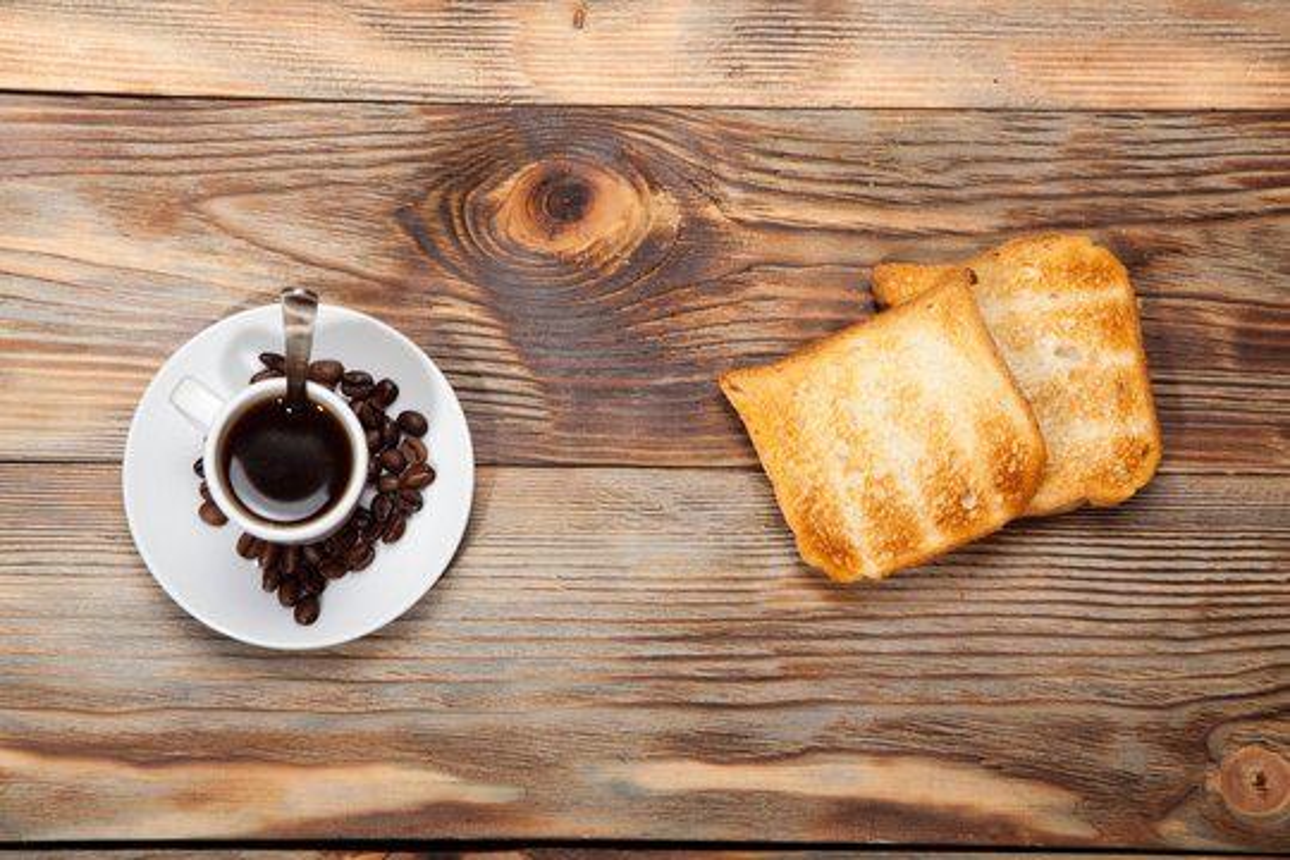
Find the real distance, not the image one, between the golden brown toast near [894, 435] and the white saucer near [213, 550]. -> Around 28.2 centimetres
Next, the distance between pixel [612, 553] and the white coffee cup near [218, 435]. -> Around 17.5 centimetres
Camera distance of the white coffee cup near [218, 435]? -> Around 63.0 centimetres
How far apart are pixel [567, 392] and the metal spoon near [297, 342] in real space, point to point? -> Around 13.2 centimetres
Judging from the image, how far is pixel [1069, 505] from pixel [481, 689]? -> Around 26.4 centimetres
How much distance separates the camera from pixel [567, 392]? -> Around 70.3 centimetres
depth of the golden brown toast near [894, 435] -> Around 66.6 centimetres
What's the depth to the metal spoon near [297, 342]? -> Around 61.7 centimetres
